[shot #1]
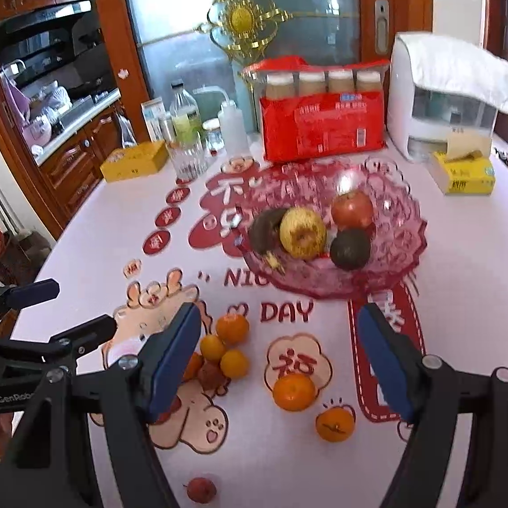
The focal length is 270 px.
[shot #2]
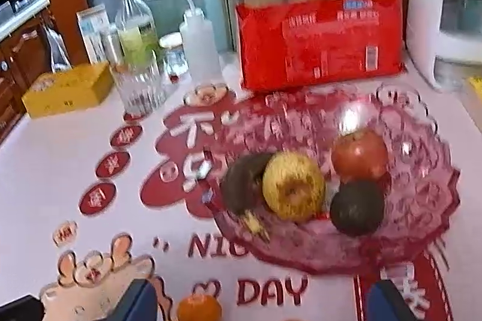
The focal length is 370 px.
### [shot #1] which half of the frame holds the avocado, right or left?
right

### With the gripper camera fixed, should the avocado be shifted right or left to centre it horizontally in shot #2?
left

